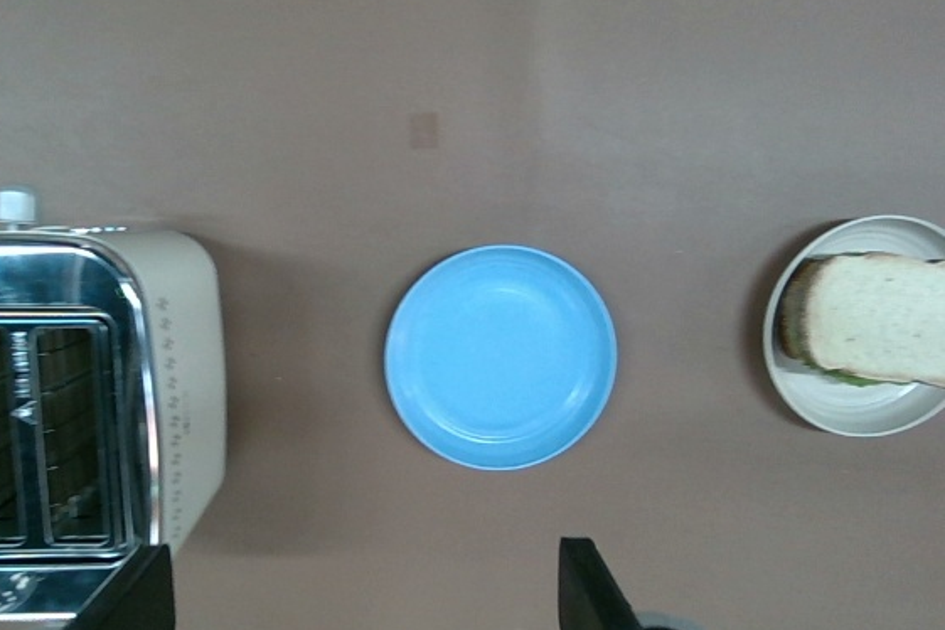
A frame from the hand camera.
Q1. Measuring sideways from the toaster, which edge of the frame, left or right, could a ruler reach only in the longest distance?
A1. right

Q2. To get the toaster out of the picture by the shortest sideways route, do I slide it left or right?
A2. left

